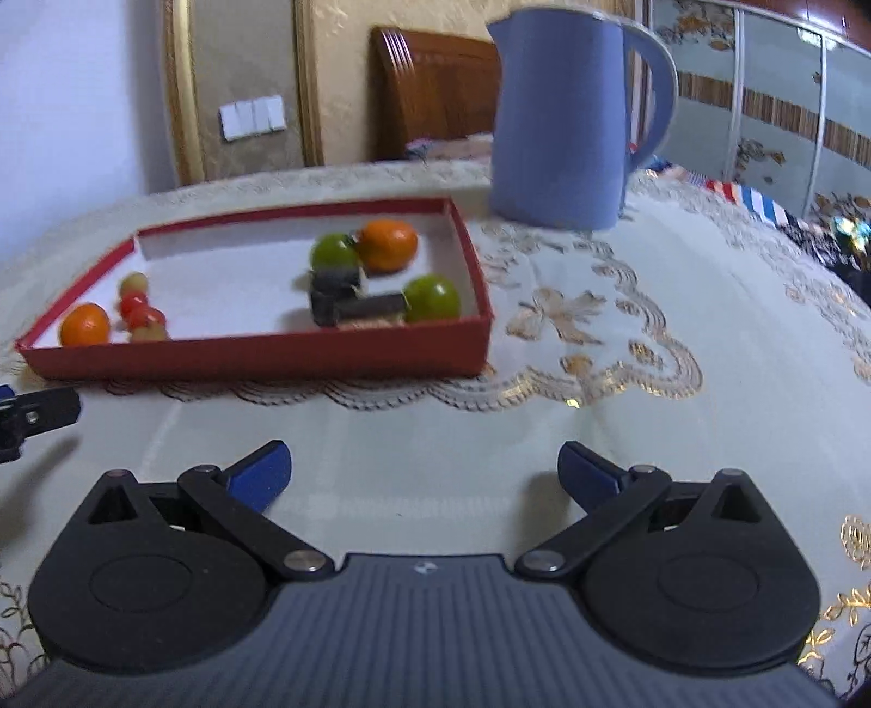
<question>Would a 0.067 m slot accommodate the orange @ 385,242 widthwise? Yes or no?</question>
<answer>Yes.</answer>
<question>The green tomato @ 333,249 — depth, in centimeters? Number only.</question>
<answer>25.9</answer>
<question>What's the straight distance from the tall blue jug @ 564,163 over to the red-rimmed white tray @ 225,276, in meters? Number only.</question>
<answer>0.321</answer>
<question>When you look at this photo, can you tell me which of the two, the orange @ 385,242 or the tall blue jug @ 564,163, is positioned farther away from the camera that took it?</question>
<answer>tall blue jug</answer>
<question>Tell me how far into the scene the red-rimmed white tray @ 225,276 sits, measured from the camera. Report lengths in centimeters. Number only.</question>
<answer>29.9</answer>
